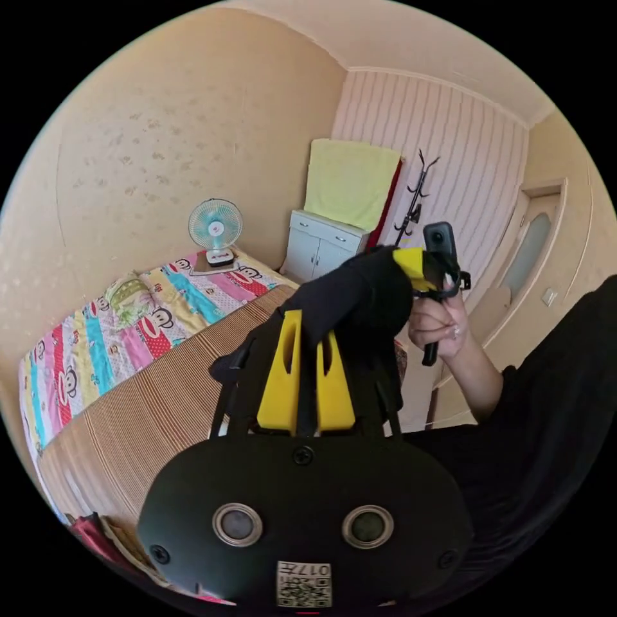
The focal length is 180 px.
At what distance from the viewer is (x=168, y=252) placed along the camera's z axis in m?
1.19

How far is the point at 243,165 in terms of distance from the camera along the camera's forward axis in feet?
4.25

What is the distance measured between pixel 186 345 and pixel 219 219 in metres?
0.93

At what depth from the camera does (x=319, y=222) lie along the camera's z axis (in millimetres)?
2052

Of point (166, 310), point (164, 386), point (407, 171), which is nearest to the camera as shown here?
point (164, 386)

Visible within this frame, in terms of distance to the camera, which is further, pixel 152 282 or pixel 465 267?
pixel 465 267

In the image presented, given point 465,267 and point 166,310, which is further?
point 465,267

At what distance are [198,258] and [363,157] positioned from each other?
6.798 ft

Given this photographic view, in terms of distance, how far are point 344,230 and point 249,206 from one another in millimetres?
1101

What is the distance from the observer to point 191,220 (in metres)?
1.03

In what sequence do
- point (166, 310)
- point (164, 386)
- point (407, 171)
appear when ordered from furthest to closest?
point (407, 171) > point (166, 310) > point (164, 386)

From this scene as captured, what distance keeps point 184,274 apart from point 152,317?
495 mm

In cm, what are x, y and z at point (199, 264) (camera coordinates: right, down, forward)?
(-96.2, -42.3, 132.1)

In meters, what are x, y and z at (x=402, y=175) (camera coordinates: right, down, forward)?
(1.060, -1.626, 1.579)

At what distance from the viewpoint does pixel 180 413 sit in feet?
1.78

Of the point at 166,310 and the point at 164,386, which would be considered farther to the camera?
the point at 166,310

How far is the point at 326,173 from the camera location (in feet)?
6.06

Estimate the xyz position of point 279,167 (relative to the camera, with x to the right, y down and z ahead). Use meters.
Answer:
(-0.372, -1.671, 1.626)

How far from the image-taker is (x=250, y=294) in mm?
1173

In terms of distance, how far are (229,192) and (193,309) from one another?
3.918ft

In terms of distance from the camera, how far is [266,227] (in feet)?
6.58

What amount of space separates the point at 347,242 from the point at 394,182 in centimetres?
95.8

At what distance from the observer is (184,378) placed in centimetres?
65.9
